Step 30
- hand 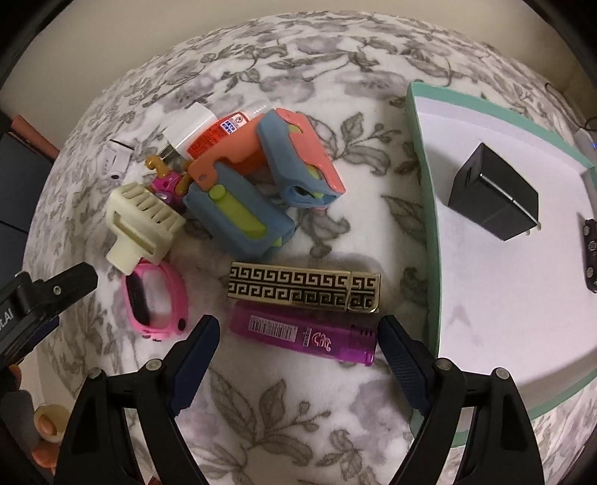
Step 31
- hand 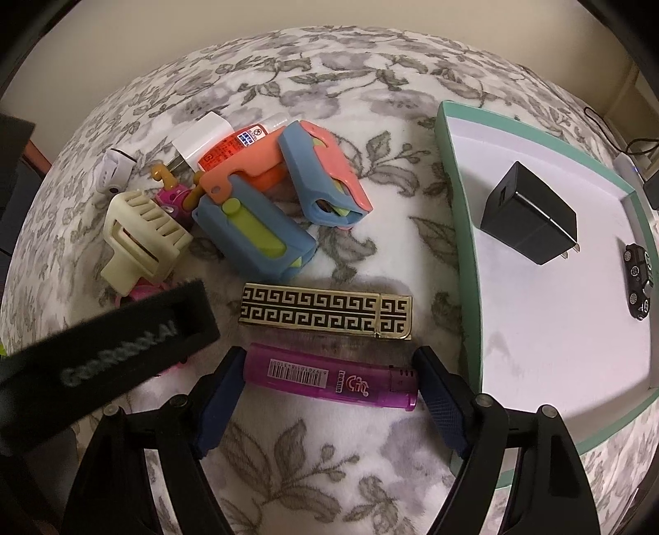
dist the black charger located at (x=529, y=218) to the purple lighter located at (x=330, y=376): 12.3 centimeters.
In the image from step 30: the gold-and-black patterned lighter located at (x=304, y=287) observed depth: 11.1 centimeters.
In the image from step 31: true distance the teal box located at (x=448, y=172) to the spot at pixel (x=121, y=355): 17.0 centimeters.
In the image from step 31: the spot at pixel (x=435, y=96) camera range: 17.1 centimeters.
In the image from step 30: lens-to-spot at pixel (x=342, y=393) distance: 10.8 centimeters.
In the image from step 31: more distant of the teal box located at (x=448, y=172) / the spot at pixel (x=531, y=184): The teal box located at (x=448, y=172).
